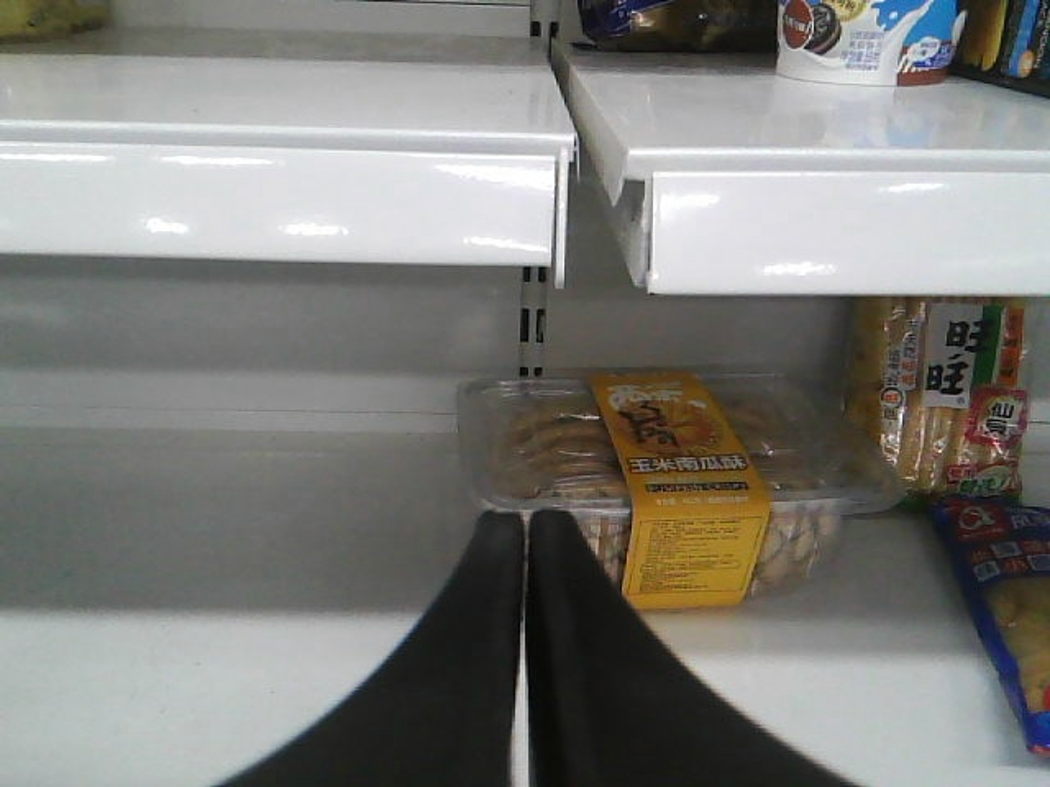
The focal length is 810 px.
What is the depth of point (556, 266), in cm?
21.2
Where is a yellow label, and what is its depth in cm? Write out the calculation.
Location: (698, 492)
Opposite edges: (630, 494), (758, 474)
Size in the image = √((758 − 630)² + (494 − 474)²) = 130 px
Real size ≈ 7.2 cm
Depth = focal length × real size ÷ size in the image = 810 × 7.2 ÷ 130 = 44.9 cm
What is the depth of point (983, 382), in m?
0.540
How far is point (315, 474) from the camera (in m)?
0.592
